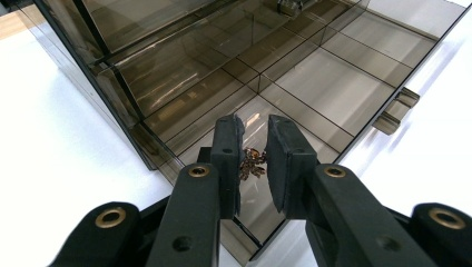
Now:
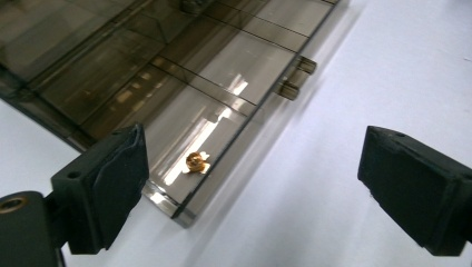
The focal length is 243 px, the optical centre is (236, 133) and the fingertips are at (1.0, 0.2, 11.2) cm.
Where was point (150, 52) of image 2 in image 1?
[236, 50]
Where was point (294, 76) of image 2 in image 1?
[392, 107]
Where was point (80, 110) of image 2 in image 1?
[151, 100]
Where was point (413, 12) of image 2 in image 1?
out of view
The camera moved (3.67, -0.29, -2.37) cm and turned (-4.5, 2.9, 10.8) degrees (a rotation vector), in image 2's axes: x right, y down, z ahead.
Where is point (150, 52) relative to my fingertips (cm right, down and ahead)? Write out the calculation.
Same point in image 1: (236, 50)
Lens distortion: small
With the camera's turn undone = (236, 50) rotated by (4.5, -2.9, -10.8) degrees = (206, 31)
Shift in x = 206 - 150 = 56 px
Pixels from centre = 206 - 236 = -30 px
Depth = (focal length * move right - pixels from centre * move ahead) / shift = (243 * 3.67 - (-30) * (-2.37)) / 56 = (891.81 - 71.1) / 56 = 820.71 / 56 = 14.7 cm
Right of the camera = (x - centre x) * depth / focal length = (150 - 236) * 14.7 / 243 = -5.2 cm
Down from the camera = (y - centre y) * depth / focal length = (52 - 133) * 14.7 / 243 = -4.9 cm
Offset = (right, down, depth) - fingertips = (-5.2, -4.9, 14.7) - (1.0, 0.2, 11.2) = (-6.2, -5.1, 3.5) cm
Between the fingers? no
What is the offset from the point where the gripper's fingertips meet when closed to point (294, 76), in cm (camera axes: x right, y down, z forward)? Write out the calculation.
Same point in image 1: (392, 107)
Lens distortion: small
With the camera's turn undone = (392, 107) rotated by (4.5, -2.9, -10.8) degrees = (368, 61)
Shift in x = 368 - 294 = 74 px
Pixels from centre = 368 - 236 = 132 px
Depth = (focal length * move right - pixels from centre * move ahead) / shift = (243 * 3.67 - 132 * (-2.37)) / 74 = (891.81 - (-312.84)) / 74 = 1204.65 / 74 = 16.3 cm
Right of the camera = (x - centre x) * depth / focal length = (294 - 236) * 16.3 / 243 = 3.9 cm
Down from the camera = (y - centre y) * depth / focal length = (76 - 133) * 16.3 / 243 = -3.8 cm
Offset = (right, down, depth) - fingertips = (3.9, -3.8, 16.3) - (1.0, 0.2, 11.2) = (2.9, -4.0, 5.1) cm
Between the fingers? no
